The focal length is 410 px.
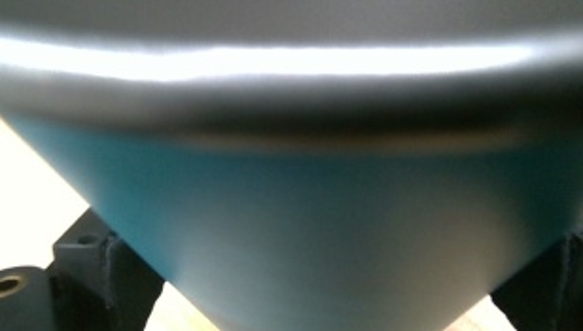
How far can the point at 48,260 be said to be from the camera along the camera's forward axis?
0.166m

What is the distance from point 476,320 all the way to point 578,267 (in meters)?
0.081

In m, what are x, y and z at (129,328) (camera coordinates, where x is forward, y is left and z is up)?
(0.073, 0.029, -0.029)

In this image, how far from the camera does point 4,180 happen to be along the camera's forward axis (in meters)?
0.193

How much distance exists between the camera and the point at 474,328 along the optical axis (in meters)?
0.139

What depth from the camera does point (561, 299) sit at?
7.1cm

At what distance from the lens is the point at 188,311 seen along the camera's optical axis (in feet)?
0.487

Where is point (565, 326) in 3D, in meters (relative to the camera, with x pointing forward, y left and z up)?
(0.073, -0.047, -0.028)

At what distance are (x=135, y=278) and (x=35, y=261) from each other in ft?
0.393

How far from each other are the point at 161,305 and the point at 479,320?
0.111 m

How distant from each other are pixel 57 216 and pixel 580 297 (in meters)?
0.186

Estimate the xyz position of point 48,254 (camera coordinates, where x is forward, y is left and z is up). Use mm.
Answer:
(167, 101, -37)

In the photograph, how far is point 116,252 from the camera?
6.9 cm

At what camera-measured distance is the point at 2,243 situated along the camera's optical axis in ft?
0.566

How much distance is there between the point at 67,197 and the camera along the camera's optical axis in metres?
0.184

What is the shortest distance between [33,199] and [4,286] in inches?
5.55

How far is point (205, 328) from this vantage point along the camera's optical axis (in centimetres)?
14.5
